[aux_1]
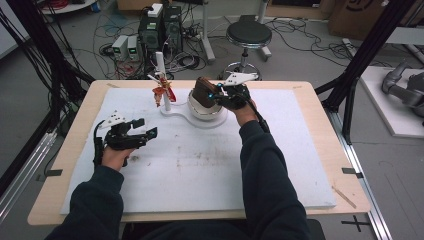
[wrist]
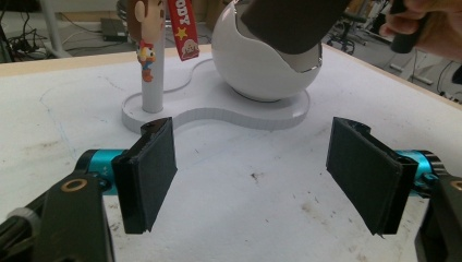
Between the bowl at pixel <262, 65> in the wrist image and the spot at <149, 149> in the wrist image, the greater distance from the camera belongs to the bowl at pixel <262, 65> in the wrist image.
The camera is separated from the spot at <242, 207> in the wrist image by 186 millimetres.
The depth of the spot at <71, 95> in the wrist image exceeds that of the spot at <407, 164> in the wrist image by 179 millimetres.
